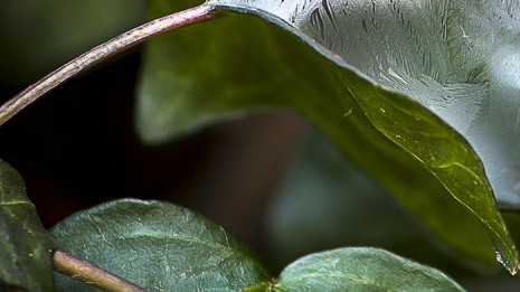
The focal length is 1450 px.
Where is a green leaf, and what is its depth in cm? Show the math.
Position in the image: (309, 90)
Edge pixels: (151, 6), (517, 254)
Span in the image = √((517 - 151)² + (254 - 6)²) = 442 px
Actual span ≈ 4.1 cm
Depth = focal length · actual span / span in the image = 1450 · 4.1 / 442 = 13.5 cm
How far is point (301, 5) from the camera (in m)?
0.119
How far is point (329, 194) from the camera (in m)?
0.194
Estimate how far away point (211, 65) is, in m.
0.139
